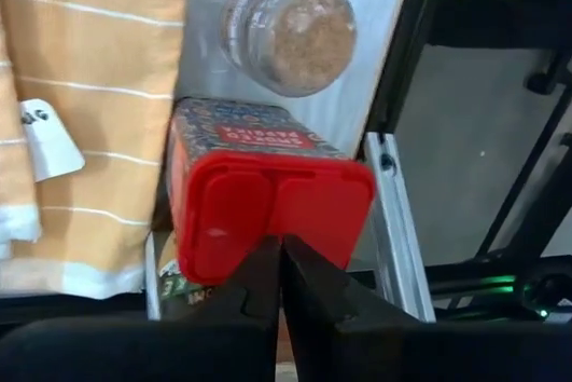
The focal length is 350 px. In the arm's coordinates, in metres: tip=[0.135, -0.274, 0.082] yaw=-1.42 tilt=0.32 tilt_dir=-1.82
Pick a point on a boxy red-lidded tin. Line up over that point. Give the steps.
Boxy red-lidded tin: pixel (264, 204)
Going straight down, the gripper lands at: (223, 159)
Gap right in the picture ≈ -0.004 m
Gap up in the picture ≈ 0.014 m (measured in the arm's xy plane; from this camera angle, the point appears below the landing spot)
Picture right, in the arm's axes = (cos(yaw), sin(yaw)) = (cos(-1.42), sin(-1.42)) = (0.150, -0.989)
Picture up, in the arm's axes = (-sin(yaw), cos(yaw)) = (0.989, 0.150)
Move = gap right · picture right + gap up · picture up = -0.004 · (0.150, -0.989) + 0.014 · (0.989, 0.150) = (0.013, 0.006) m
Target = tip + move = (0.135, -0.274) + (0.013, 0.006) = (0.148, -0.268) m
Distance to move = √(0.013² + 0.006²) = 0.014 m
Lined up before the move (within 0.02 m)? 0.014 < 0.02, so yes
